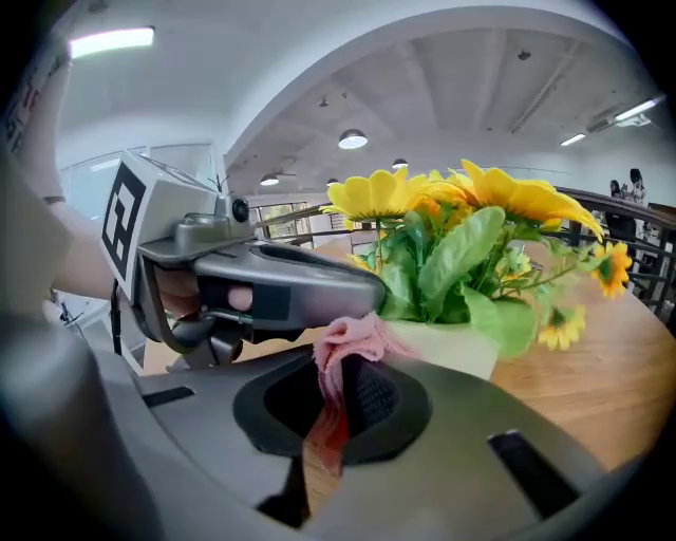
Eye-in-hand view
From where the picture was taken, pixel <214, 359> is about 0.08 m away.
Pixel <324, 130> appears at a camera distance of 3.66 m.
The distance of pixel <265, 327> from pixel <324, 130> is about 5.24 m.
The camera sees pixel <437, 157> at a depth of 4.32 m.
Given pixel <298, 132> and pixel <265, 327>, the farther one from the lens is pixel <298, 132>.
Along the camera's viewing axis, pixel <343, 140> is 2.33 m out.
